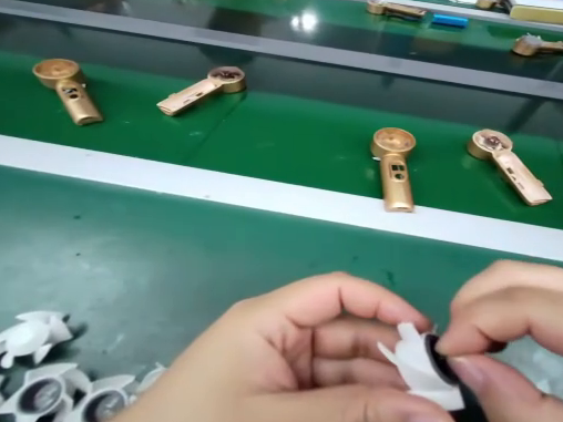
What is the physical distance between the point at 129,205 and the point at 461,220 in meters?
0.282

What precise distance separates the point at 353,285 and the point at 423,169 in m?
0.257

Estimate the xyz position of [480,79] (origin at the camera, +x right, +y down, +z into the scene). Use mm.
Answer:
(325, -282, 479)

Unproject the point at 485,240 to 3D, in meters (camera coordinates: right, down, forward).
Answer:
(0.166, 0.033, 0.268)

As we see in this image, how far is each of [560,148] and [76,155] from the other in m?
0.526

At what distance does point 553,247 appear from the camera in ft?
0.841

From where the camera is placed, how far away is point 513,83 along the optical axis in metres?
0.467

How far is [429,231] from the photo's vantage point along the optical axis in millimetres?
279

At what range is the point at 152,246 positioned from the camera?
0.970ft

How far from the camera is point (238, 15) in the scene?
3.600 feet

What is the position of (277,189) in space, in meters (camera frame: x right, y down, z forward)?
(-0.002, -0.027, 0.318)

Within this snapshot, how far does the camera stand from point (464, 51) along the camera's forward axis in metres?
1.500

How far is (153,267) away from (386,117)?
0.324 m

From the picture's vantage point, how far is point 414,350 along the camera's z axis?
135 mm

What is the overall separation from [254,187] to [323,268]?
11.0 centimetres

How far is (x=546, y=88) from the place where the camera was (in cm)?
46.3

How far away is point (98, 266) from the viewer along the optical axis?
0.289 m
